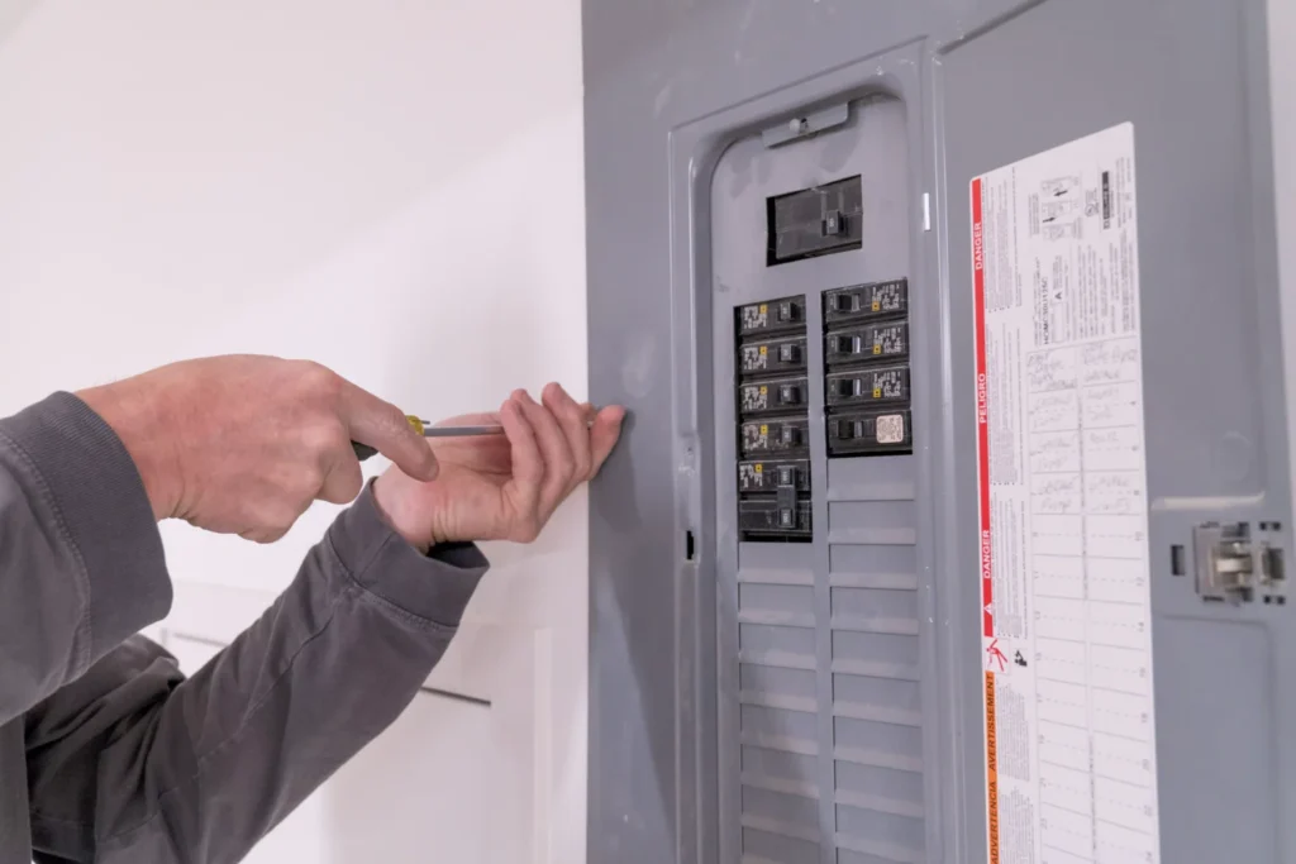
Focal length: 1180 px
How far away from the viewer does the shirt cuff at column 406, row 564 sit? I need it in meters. 0.694
